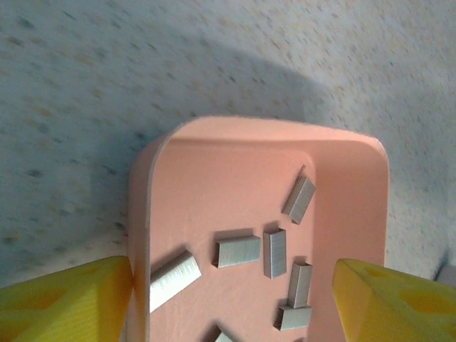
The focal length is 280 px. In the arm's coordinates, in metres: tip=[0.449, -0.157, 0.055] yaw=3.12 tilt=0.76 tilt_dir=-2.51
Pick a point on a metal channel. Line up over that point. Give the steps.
Metal channel: pixel (172, 278)
Spot straight below the gripper: (179, 243)
Gap right in the image ≈ -0.006 m
Gap up in the image ≈ -0.013 m
Image right, in the arm's axes = (cos(yaw), sin(yaw)) = (cos(3.12), sin(3.12)) = (-1.000, 0.022)
Image up, in the arm's axes = (-sin(yaw), cos(yaw)) = (-0.022, -1.000)
Move = gap right · image right + gap up · image up = -0.006 · (-1.000, 0.022) + (-0.013) · (-0.022, -1.000) = (0.006, 0.013) m
New position = tip + move = (0.449, -0.157) + (0.006, 0.013) = (0.455, -0.144) m
Distance to move = √(0.006² + 0.013²) = 0.014 m
Lined up before moving (within 0.02 m)? 0.014 < 0.02, so yes
